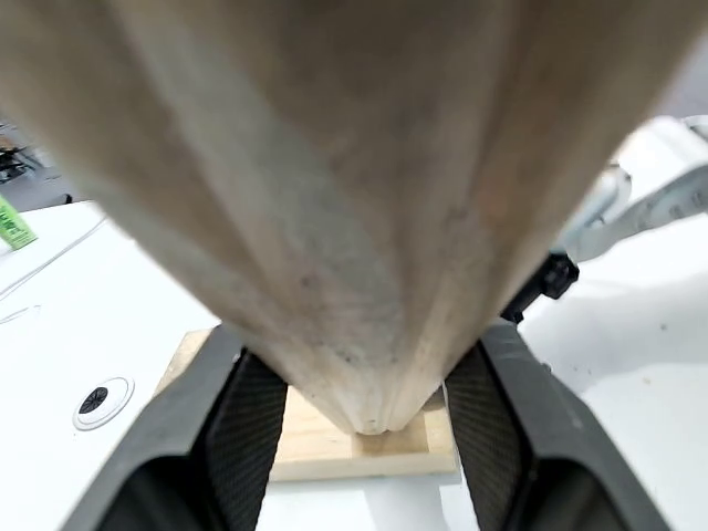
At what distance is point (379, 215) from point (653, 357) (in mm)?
273

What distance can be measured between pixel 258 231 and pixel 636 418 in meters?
0.254

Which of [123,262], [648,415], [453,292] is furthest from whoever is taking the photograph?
[123,262]

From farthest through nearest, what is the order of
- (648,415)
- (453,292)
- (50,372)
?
(50,372), (648,415), (453,292)

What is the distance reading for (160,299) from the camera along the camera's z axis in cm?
41.7

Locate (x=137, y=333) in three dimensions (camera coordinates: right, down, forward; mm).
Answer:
(-251, 49, 377)

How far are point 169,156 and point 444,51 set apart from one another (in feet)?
0.110

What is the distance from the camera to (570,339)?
9.93 inches

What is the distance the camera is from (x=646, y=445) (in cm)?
19.1

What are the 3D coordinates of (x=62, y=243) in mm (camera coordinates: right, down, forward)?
(-563, -86, 632)

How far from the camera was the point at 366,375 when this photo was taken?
72 millimetres

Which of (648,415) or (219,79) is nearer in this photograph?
(219,79)

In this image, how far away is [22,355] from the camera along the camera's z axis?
15.63 inches

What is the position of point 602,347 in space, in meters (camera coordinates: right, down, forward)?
(0.173, 0.042, 0.241)

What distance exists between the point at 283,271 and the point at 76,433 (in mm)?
360

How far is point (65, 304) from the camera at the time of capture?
0.462 meters

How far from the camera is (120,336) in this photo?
379 mm

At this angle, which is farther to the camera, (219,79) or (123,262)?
(123,262)

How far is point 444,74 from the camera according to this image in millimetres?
36

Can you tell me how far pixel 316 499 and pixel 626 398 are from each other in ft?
0.674

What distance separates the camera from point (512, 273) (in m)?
0.055

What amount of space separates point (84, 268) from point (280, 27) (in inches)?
26.06

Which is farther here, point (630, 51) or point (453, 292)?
point (453, 292)
